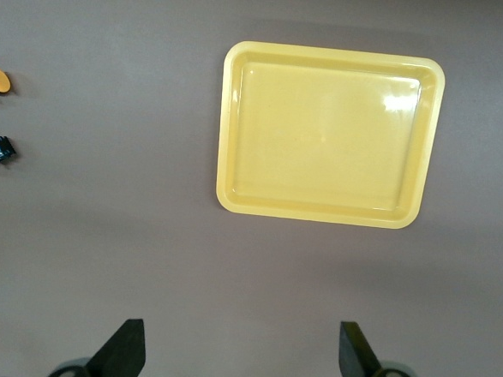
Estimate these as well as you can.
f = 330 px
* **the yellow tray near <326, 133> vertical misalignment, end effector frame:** 13.6 centimeters up.
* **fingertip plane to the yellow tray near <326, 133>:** 39.7 centimeters.
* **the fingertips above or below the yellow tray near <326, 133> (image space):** Below.
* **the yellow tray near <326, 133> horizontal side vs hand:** Right.
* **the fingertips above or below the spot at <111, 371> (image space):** Above.
